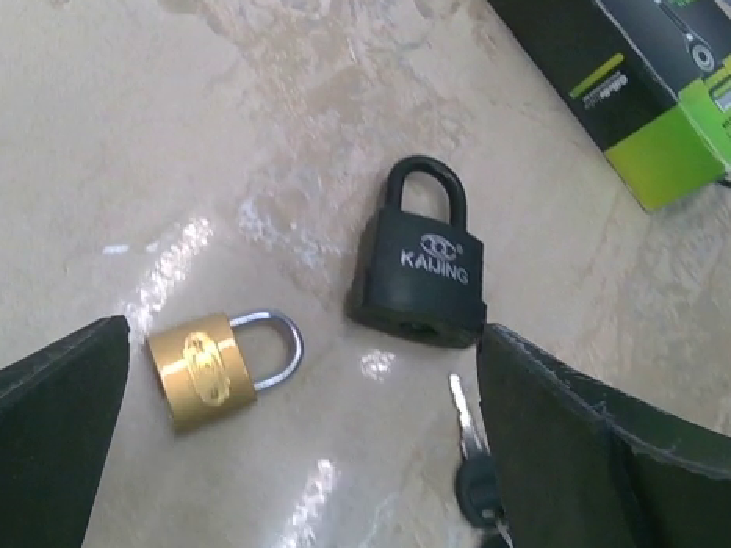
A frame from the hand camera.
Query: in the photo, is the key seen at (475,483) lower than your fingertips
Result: Yes
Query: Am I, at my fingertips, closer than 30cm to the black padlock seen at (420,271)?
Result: Yes
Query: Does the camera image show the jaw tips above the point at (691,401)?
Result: Yes
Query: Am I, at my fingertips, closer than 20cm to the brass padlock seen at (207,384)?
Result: Yes
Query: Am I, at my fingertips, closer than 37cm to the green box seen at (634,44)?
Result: Yes
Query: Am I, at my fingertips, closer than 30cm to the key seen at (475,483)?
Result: Yes
